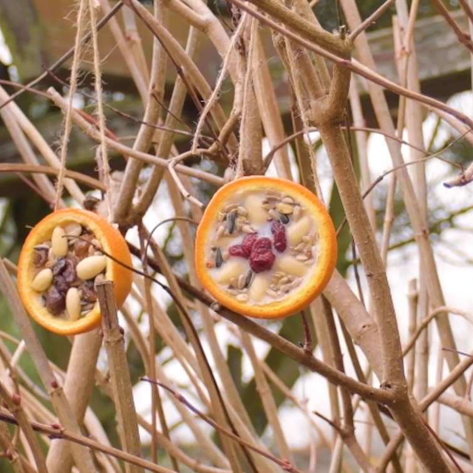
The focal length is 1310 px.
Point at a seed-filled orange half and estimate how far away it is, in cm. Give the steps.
Position in the image: (265, 246)
Edge pixels: (233, 181), (295, 311)
Apparent span = sqrt((295 - 233)^2 + (311 - 181)^2) = 144 px
True span: about 7.7 cm
Distance from the camera = focal length * true span / apparent span = 1310 * 7.7 / 144 = 70.0 cm
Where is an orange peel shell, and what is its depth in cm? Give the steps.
Position in the image: (316, 269)
Edge pixels: (209, 203), (322, 289)
Apparent span = sqrt((322 - 209)^2 + (289 - 203)^2) = 142 px
True span: about 7.4 cm
Distance from the camera = focal length * true span / apparent span = 1310 * 7.4 / 142 = 68.3 cm
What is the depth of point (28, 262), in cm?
75.9
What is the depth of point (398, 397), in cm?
66.2
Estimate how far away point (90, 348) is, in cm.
88.8
